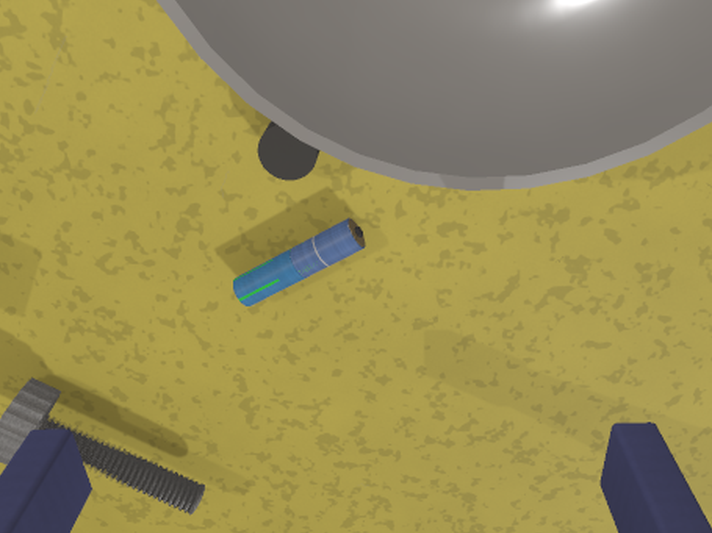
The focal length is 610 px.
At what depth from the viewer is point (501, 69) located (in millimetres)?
147

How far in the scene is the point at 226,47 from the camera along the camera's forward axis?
0.399 ft

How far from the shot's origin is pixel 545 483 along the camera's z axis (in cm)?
24.6

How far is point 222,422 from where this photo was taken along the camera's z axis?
239 mm

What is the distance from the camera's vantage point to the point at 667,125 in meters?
0.121

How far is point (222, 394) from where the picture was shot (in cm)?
23.1

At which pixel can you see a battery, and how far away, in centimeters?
(299, 263), 18.8 centimeters

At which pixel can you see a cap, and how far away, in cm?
(285, 153), 16.9 cm

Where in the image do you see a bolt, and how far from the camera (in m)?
[93,452], 0.225 m

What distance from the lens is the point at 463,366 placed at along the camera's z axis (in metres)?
0.218
